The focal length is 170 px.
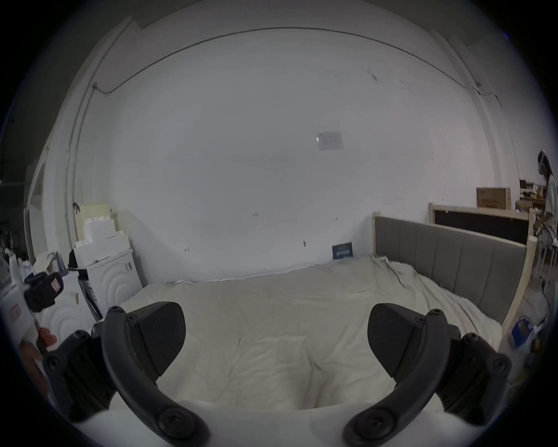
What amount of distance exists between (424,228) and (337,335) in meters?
0.671

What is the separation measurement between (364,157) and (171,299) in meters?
1.803

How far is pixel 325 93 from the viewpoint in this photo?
3.705ft

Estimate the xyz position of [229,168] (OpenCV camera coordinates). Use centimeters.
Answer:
(-38.1, -42.3, 118.5)

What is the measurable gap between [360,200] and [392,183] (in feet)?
1.284

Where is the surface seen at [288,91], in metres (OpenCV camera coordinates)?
(0.079, -1.128, 1.122)

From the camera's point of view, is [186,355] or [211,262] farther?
[211,262]

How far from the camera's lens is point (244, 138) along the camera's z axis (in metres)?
1.162

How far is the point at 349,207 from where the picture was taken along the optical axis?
1.245 m

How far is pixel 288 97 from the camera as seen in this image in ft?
3.703

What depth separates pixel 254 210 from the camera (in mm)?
1225

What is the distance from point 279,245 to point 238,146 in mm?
832

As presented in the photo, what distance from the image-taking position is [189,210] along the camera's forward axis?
1.208 metres

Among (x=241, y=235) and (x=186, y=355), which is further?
(x=241, y=235)

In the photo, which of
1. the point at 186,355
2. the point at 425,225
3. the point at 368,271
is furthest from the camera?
the point at 368,271

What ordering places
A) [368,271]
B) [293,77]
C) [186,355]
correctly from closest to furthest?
[186,355]
[368,271]
[293,77]

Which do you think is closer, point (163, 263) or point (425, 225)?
point (425, 225)

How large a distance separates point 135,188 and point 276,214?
1.389 m

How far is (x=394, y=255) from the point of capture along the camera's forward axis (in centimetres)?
90.6

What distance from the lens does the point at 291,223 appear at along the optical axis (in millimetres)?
1244

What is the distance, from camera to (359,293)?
70.2cm

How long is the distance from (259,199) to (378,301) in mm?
1004

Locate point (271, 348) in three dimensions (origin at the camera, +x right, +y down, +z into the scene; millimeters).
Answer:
(-29, 453, 491)
